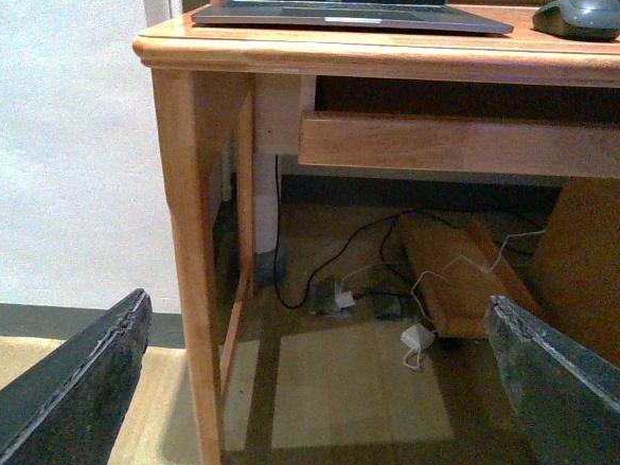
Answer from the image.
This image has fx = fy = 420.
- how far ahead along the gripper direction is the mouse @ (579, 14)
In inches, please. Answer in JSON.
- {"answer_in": 13.8}
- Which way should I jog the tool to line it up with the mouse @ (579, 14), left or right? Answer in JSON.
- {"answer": "right"}
